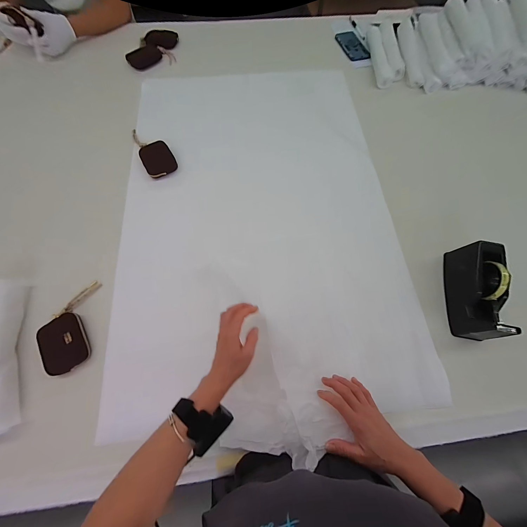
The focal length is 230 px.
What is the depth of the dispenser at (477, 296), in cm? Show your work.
Opposite edges: (469, 244), (487, 340)
True size: about 21.0 cm
Size in the image = sqrt((487 - 469)^2 + (340 - 244)^2) = 98 px
Distance from the camera = focal length * true size / size in the image = 230 * 21.0 / 98 = 49.3 cm
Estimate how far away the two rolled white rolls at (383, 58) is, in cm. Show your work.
Opposite edges: (373, 24), (387, 87)
True size: about 22.5 cm
Size in the image = sqrt((387 - 373)^2 + (87 - 24)^2) = 65 px
Distance from the camera = focal length * true size / size in the image = 230 * 22.5 / 65 = 79.6 cm
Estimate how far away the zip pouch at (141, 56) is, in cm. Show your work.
Opposite edges: (129, 65), (160, 49)
True size: about 12.0 cm
Size in the image = sqrt((160 - 129)^2 + (65 - 49)^2) = 35 px
Distance from the camera = focal length * true size / size in the image = 230 * 12.0 / 35 = 78.9 cm
